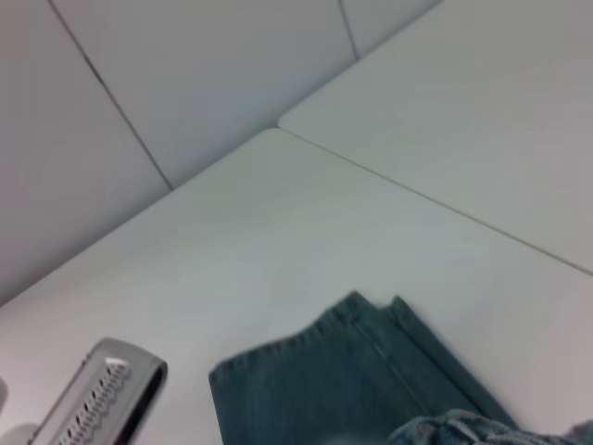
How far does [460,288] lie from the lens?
532 millimetres

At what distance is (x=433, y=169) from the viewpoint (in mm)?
680

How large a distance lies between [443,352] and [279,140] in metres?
0.489

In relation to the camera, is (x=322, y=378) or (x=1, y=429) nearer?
(x=322, y=378)

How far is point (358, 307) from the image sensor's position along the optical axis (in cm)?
55.5

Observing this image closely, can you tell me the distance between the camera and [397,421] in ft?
1.474

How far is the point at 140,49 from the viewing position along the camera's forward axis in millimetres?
771

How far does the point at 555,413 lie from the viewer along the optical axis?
415 millimetres

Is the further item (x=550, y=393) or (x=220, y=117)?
(x=220, y=117)

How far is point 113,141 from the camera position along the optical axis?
31.72 inches

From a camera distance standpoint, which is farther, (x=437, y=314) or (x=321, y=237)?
(x=321, y=237)

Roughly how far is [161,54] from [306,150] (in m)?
0.242

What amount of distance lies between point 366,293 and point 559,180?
0.234 m

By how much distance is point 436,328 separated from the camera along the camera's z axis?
0.508 metres

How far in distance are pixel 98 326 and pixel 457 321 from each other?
43.0 cm

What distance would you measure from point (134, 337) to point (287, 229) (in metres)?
0.220

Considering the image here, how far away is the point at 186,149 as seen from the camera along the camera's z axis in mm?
876

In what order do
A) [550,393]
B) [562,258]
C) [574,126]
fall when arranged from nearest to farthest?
[550,393], [562,258], [574,126]

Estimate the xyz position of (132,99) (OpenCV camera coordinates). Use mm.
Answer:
(-239, -175, 794)

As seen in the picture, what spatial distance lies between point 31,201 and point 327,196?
409 mm

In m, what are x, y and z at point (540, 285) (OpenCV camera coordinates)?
(0.211, 0.054, 0.502)

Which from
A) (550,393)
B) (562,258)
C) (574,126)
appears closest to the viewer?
(550,393)

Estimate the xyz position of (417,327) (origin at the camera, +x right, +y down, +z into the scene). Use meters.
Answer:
(0.104, 0.094, 0.509)
